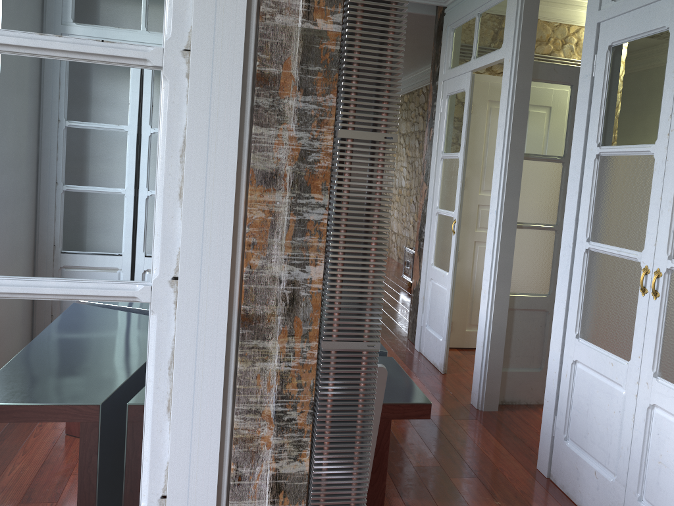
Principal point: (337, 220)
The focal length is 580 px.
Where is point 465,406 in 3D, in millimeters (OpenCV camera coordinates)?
(808, 1176, 3680)

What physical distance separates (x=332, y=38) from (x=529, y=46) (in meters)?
2.73

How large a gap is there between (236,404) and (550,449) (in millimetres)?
2262

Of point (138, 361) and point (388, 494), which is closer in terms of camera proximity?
point (138, 361)

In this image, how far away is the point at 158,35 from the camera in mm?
1053

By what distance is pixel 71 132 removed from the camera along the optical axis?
3.42 feet

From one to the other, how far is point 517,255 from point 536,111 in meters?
0.91

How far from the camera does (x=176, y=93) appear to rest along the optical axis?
1.05 m

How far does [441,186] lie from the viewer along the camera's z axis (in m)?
4.55

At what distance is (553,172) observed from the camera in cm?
368

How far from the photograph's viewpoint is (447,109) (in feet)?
14.8

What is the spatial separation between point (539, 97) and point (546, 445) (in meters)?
2.02

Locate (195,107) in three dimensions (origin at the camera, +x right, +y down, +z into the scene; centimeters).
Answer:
(-26, -20, 105)

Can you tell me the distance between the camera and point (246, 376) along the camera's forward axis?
43.5 inches

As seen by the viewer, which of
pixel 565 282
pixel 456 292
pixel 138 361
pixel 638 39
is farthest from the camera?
pixel 456 292

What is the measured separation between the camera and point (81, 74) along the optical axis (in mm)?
1036

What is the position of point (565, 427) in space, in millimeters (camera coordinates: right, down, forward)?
(1078, 980, 2754)

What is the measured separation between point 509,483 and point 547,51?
3482 mm

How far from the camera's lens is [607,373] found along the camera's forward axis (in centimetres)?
248

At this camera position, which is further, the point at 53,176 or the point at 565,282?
the point at 565,282

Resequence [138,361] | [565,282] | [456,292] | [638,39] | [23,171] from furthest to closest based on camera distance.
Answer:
[456,292], [565,282], [638,39], [138,361], [23,171]

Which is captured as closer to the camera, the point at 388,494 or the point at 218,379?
the point at 218,379

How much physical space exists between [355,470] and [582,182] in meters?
2.06
